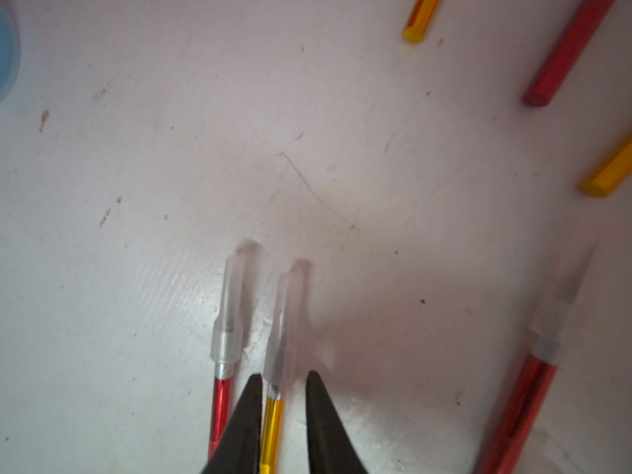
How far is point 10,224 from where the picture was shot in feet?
0.391

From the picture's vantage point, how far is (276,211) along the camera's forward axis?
109 mm

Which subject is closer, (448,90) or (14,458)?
(448,90)

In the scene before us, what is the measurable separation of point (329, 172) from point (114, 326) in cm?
12.1

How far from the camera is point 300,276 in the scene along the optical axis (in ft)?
0.360

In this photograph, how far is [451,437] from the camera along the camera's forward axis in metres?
0.109

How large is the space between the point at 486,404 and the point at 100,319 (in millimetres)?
169

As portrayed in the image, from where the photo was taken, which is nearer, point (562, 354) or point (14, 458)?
point (562, 354)

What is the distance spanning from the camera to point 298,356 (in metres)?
0.112

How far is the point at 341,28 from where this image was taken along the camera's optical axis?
0.338 ft

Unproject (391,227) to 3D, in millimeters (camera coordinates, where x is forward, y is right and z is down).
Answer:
(106, 28, -3)

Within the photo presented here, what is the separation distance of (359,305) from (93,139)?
13.9 cm

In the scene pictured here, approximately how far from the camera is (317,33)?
104 millimetres

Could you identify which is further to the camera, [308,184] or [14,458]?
[14,458]

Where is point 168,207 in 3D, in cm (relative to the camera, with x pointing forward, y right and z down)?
(11.2, -6.6, -1.2)

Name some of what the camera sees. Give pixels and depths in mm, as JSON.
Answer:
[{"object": "red-handled knife", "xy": [221, 405], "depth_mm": 110}, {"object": "yellow-handled knife", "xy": [272, 419], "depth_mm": 110}]

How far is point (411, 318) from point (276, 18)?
0.122 meters

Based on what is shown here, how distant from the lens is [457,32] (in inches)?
3.97
